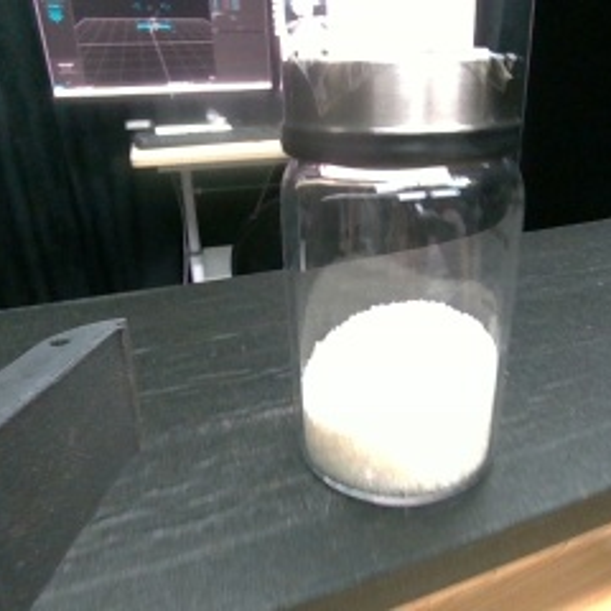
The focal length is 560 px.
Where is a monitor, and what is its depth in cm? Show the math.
Location: (128, 47)
Opposite edges: (44, 49), (273, 49)
Span in the image = 273 - 44 = 229 px
True span ≈ 67.9 cm
Depth = focal length · true span / span in the image = 560 · 67.9 / 229 = 166.0 cm
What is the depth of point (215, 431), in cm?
17.5
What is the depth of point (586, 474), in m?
0.15
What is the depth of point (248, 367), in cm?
21.3
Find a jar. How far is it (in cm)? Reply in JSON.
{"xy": [403, 194], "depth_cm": 11.6}
